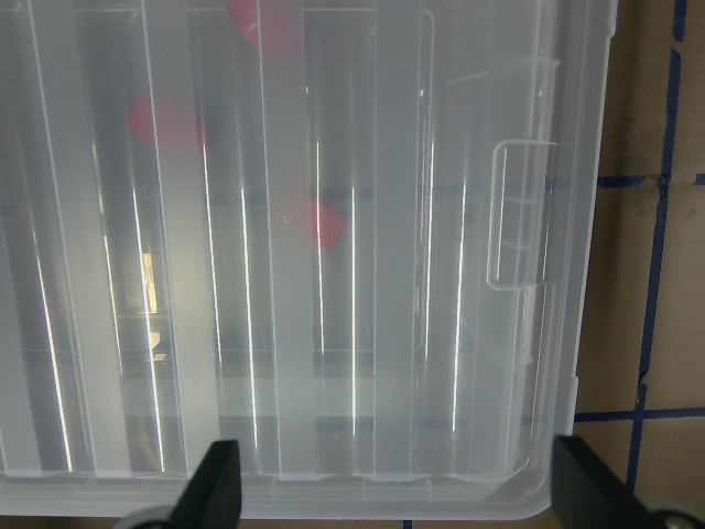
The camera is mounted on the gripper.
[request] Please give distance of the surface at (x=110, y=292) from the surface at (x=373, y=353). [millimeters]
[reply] 169
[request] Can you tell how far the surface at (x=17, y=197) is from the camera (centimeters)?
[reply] 29.7
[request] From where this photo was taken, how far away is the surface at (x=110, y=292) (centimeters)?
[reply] 31.7
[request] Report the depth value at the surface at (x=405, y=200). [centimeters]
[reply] 30.6
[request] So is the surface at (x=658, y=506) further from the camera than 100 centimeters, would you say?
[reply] nope
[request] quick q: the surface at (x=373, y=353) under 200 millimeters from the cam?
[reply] nope
